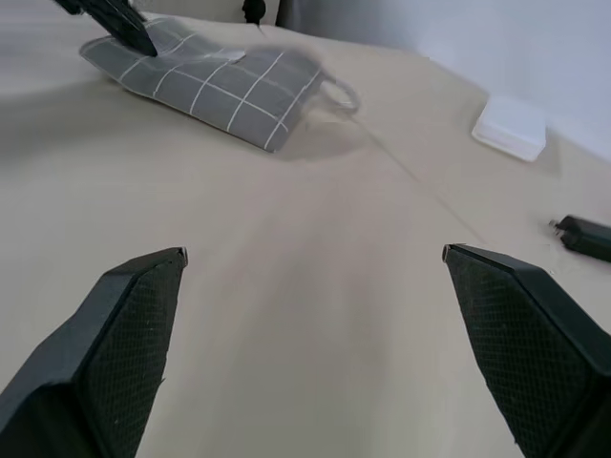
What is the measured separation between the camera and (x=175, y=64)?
35.9 centimetres

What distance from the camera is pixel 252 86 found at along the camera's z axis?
35.6cm

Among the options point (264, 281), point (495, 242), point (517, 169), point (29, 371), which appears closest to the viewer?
point (29, 371)

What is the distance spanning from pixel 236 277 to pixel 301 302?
4.1 centimetres

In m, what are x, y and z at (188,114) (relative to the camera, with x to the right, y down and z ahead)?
(-0.107, -0.110, 0.360)

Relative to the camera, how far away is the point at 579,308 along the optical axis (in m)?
0.07

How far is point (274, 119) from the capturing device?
341mm

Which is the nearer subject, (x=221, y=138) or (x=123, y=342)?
(x=123, y=342)

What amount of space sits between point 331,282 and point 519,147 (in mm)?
397

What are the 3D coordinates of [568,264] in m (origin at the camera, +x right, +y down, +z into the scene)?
(0.233, 0.031, 0.324)

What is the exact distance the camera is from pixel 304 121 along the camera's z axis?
1.359 feet

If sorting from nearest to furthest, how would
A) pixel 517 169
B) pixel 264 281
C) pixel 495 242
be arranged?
pixel 264 281
pixel 495 242
pixel 517 169

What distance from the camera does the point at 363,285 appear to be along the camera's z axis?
241 mm

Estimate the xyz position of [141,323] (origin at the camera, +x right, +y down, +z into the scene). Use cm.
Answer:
(-3.1, 1.9, 7.3)

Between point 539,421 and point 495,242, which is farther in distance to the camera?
point 495,242

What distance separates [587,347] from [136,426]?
0.08 m

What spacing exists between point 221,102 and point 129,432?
0.31 m

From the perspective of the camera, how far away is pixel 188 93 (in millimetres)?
341

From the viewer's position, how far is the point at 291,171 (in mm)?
332

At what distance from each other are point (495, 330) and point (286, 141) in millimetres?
316

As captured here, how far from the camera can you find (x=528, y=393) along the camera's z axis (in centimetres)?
6.7
